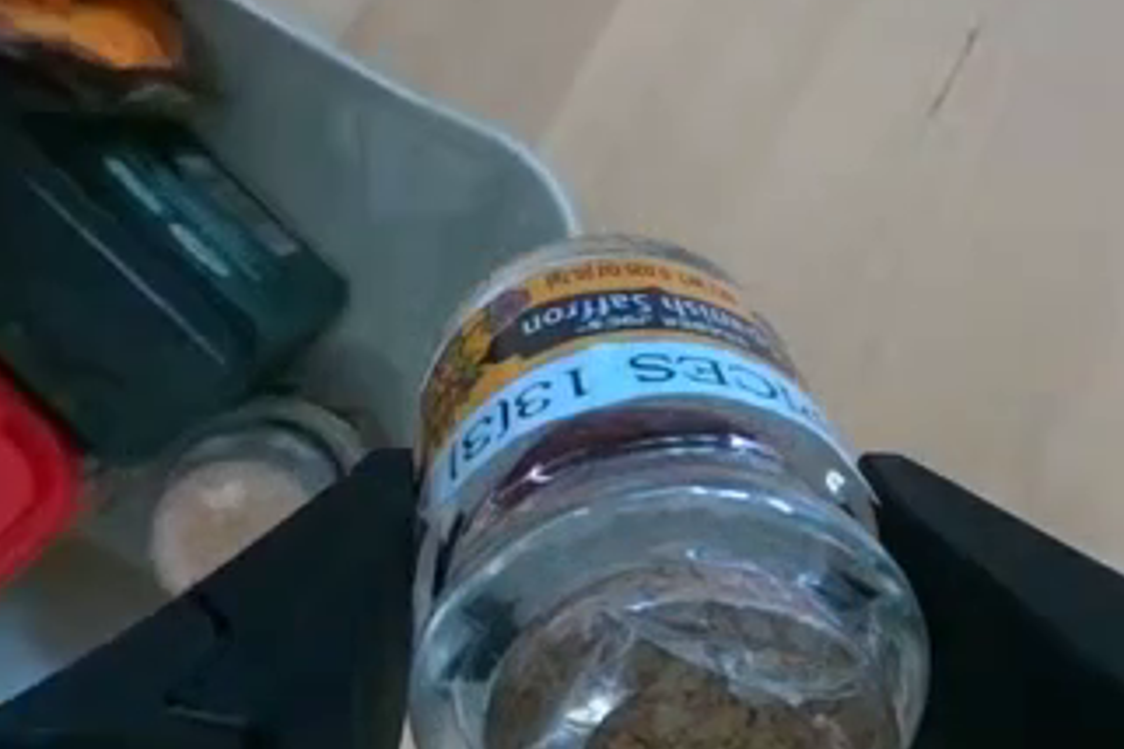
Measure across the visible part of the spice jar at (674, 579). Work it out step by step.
Actual size ~ 3.5 cm
Edges: (421, 579), (901, 579)
Apparent size = 901 - 421 = 480 px
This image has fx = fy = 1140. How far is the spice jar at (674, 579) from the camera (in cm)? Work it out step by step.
Distance = focal length * actual size / apparent size = 1140 * 3.5 / 480 = 8.3 cm
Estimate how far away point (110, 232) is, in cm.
17.9
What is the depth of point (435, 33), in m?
0.257
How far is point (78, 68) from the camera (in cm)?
19.6
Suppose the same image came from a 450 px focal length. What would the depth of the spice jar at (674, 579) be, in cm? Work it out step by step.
Distance = focal length * actual size / apparent size = 450 * 3.5 / 480 = 3.3 cm
